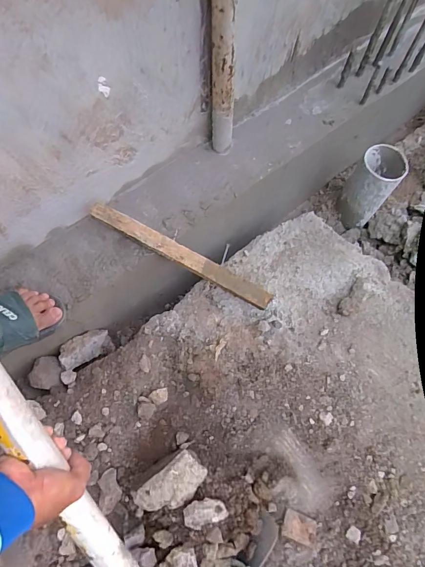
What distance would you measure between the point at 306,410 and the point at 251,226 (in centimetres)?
50.0

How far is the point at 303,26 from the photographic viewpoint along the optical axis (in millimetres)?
819

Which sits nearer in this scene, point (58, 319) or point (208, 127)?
point (58, 319)

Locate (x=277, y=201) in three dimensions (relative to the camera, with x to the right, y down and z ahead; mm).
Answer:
(183, -231, 1017)

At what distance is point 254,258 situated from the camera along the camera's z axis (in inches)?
34.34

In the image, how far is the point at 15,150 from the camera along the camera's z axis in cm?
59.2

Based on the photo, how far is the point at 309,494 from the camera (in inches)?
27.28

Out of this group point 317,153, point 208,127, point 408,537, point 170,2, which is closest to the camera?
point 170,2

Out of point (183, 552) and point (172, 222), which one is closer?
point (183, 552)

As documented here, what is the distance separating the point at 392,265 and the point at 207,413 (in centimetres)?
68.6

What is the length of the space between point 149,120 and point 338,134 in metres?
0.525

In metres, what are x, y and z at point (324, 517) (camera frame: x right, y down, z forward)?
(0.210, 0.441, 0.679)

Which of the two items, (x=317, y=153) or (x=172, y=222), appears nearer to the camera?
(x=172, y=222)

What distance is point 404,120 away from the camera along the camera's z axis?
4.045ft

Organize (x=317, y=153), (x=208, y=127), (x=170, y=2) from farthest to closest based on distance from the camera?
(x=317, y=153) > (x=208, y=127) > (x=170, y=2)

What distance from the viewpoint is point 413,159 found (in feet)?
3.832

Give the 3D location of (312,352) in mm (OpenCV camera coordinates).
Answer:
(221, 152, 794)

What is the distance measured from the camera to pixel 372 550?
65.5 cm

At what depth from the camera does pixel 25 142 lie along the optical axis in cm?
59.4

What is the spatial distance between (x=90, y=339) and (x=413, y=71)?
1120 mm

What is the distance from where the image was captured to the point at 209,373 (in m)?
0.761

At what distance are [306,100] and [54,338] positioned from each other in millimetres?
880

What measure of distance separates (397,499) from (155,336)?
1.875 ft
